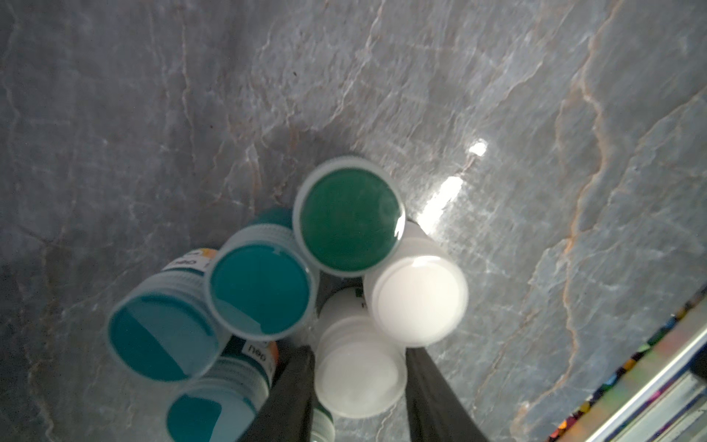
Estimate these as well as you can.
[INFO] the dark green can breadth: 3.3 centimeters
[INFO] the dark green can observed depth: 7.1 centimeters
